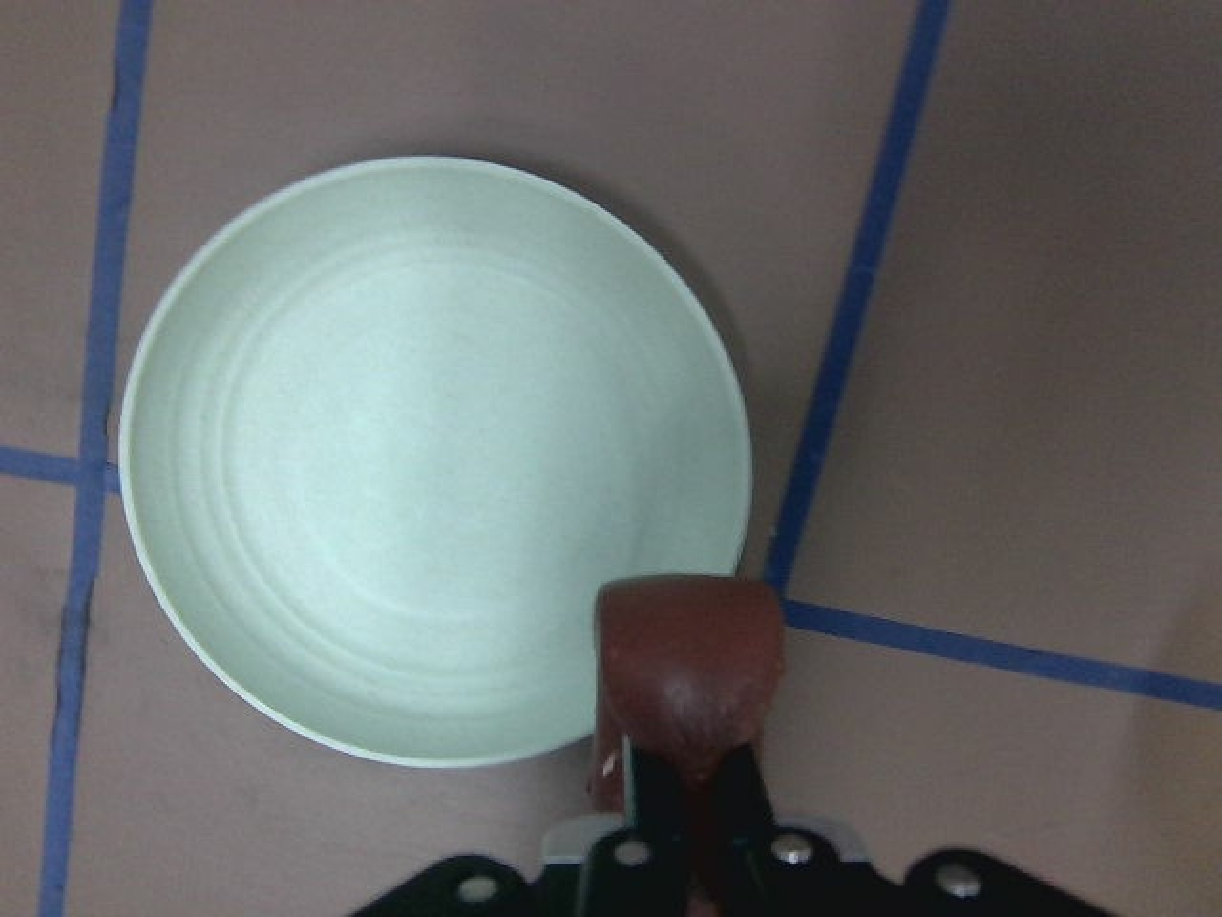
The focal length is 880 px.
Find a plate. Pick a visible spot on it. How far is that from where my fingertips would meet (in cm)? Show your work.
Where the fingertips would meet: pixel (684, 778), depth ≈ 16.0 cm
Plate: pixel (430, 405), depth ≈ 29.7 cm
Forward = object depth - fingertip depth = 29.7 - 16.0 = 13.7 cm
Right of the fingertips ≈ -7.5 cm
Down from the fingertips ≈ -7.6 cm
Distance = √(forward² + right² + down²) = √(13.7² + (-7.5)² + (-7.6)²) = 17.4 cm
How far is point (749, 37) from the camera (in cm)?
27.7
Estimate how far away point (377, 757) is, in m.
0.301
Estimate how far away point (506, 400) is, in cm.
29.6
